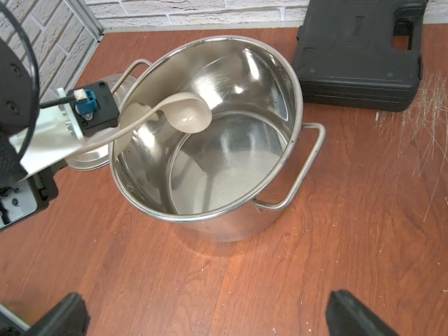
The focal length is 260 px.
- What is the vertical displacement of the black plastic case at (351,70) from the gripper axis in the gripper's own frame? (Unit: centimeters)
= up by 2.8
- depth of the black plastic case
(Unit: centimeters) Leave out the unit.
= 40.8
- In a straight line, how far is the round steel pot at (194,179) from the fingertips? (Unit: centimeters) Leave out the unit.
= 38.8
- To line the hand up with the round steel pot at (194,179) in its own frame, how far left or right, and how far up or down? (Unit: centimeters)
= left by 3.1, down by 15.4
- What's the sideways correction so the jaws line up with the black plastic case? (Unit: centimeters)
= right by 22.4
